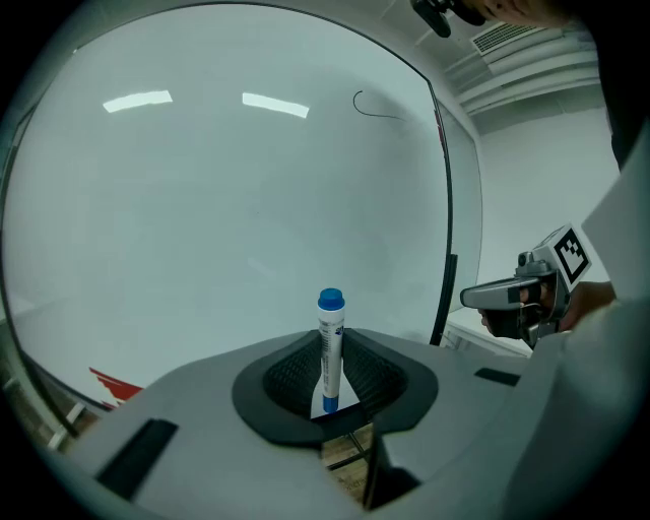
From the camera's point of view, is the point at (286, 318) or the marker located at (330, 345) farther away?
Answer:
point at (286, 318)
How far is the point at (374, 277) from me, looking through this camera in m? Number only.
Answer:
0.217
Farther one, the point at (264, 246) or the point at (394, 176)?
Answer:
point at (394, 176)
